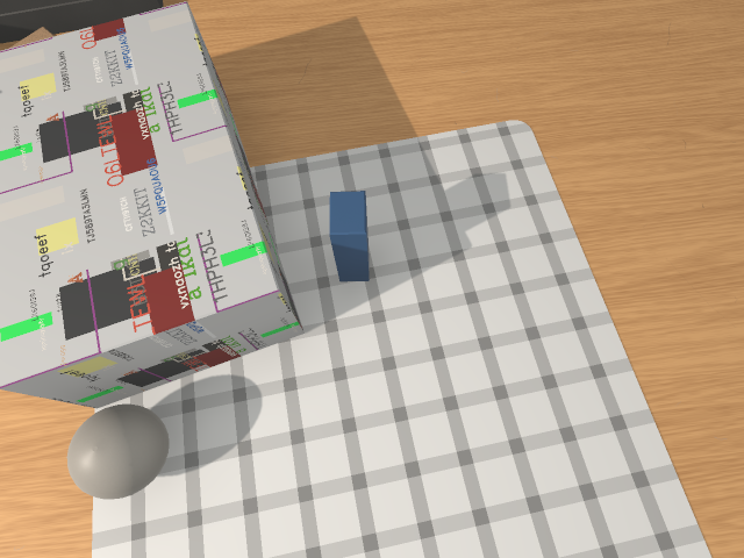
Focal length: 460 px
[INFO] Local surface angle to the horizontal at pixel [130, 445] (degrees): 38°
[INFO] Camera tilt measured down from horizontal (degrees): 68°
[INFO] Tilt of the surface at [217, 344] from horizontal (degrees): 90°
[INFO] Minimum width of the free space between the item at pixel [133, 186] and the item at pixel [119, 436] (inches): 0.3 inches
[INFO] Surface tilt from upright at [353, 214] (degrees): 90°
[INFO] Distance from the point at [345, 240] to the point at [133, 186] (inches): 4.1 inches
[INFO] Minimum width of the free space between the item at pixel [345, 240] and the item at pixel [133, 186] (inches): 1.1 inches
